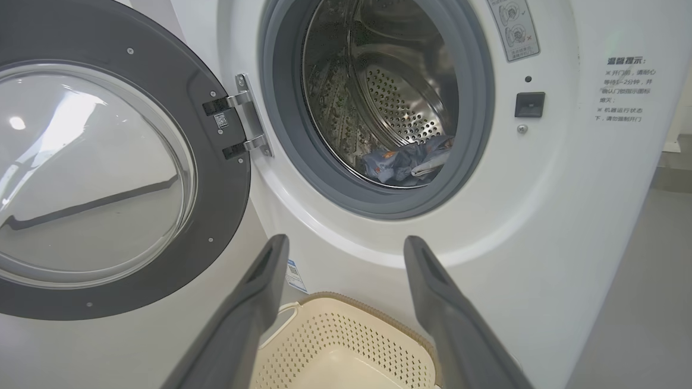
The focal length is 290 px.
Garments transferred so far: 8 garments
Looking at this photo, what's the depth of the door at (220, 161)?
Roughly 45.8 cm.
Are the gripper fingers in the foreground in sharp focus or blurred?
The gripper fingers in the foreground appear blurred.
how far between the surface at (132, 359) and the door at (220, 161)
Roughly 55.9 cm.
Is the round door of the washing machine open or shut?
The round door of the washing machine is open.
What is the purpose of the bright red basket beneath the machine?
The basket is cream-coloured, not bright red; it may be for holding laundry.
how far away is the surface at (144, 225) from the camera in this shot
Roughly 41.8 cm.
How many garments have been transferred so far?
8 garments
